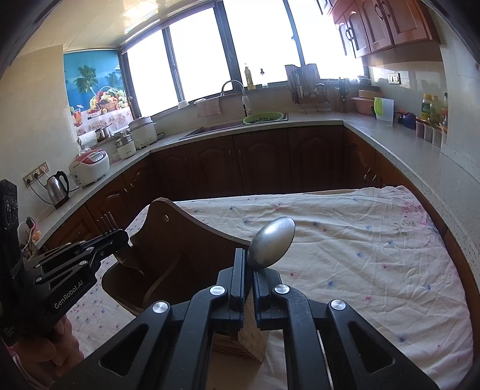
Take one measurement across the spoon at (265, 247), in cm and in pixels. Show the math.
Real size ≈ 3.4 cm
Edge pixels: (249, 264), (293, 221)
Size in the image = √((293 - 249)² + (264 - 221)²) = 62 px
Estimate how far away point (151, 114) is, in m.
1.85
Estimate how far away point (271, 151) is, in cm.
113.2
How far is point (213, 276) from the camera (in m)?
0.15
